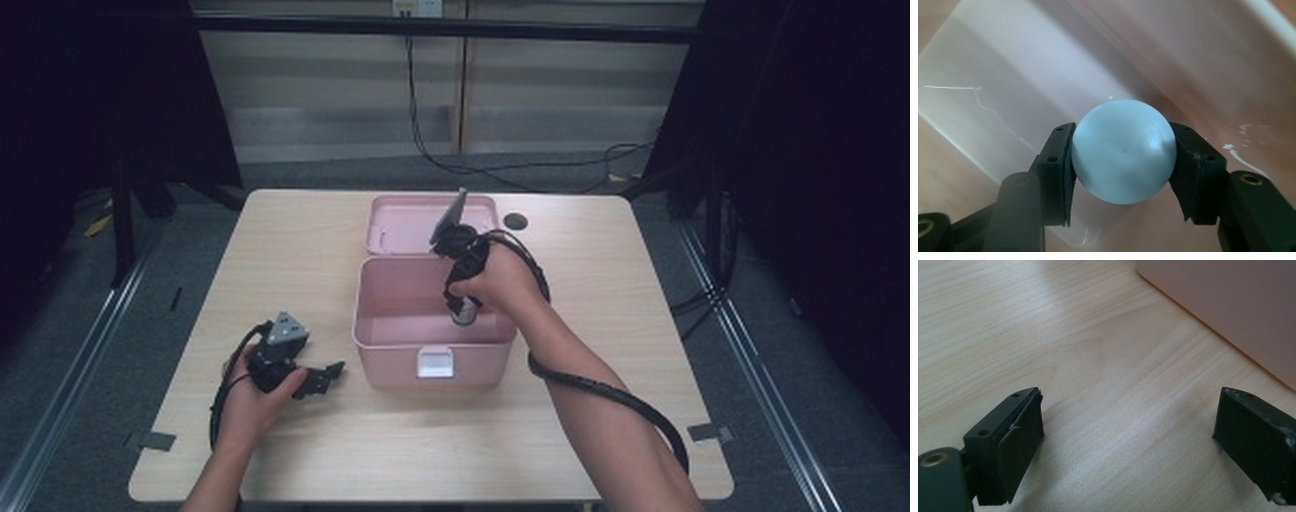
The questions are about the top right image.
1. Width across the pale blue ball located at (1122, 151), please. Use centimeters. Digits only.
4.0
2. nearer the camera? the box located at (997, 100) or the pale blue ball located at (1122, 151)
pale blue ball
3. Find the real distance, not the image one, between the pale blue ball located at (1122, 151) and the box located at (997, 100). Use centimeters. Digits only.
13.0
